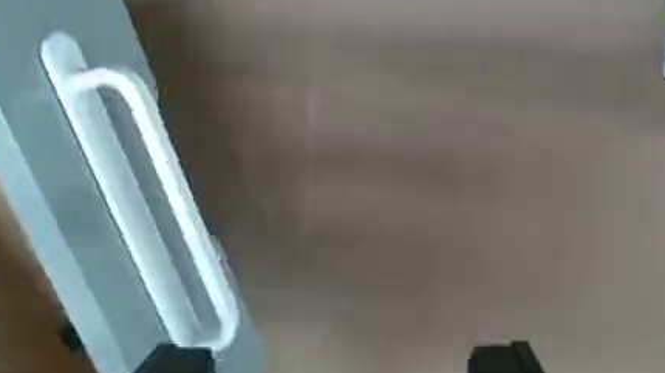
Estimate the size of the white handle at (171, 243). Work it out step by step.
True size ≈ 16.5 cm
Edge pixels: (93, 69), (219, 350)
Size in pixels = √((219 − 93)² + (350 − 69)²) = 308 px
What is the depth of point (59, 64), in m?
0.283
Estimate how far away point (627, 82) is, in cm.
53.9
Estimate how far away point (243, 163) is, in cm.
58.3
